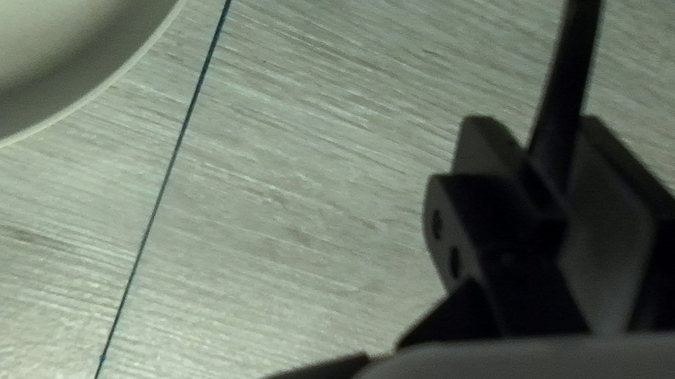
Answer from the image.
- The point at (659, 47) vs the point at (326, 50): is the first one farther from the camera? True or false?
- true
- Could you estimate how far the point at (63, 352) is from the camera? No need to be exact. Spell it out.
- twenty-seven centimetres
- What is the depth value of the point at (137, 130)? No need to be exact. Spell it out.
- twenty-seven centimetres
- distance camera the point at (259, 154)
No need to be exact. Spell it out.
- twenty-nine centimetres
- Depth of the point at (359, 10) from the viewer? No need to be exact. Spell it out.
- thirty centimetres
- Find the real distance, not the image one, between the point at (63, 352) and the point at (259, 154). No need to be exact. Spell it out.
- eleven centimetres
